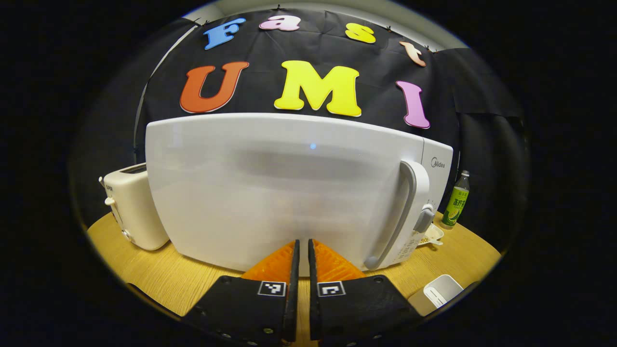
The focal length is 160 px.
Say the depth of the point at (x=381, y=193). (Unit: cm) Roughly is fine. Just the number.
14
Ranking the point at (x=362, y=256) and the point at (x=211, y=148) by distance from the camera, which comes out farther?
point at (x=362, y=256)
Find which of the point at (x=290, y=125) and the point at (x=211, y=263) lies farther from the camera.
point at (x=211, y=263)
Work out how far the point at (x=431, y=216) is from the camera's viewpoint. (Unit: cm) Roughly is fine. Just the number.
14
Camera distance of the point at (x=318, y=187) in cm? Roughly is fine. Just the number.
13
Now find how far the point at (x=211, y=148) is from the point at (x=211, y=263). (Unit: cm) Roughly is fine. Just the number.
20
